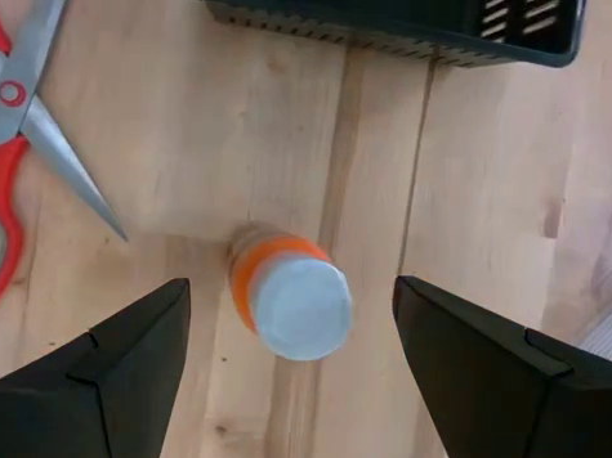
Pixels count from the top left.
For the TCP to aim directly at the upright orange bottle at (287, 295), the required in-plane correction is 0.4 centimetres left and 0.3 centimetres up.
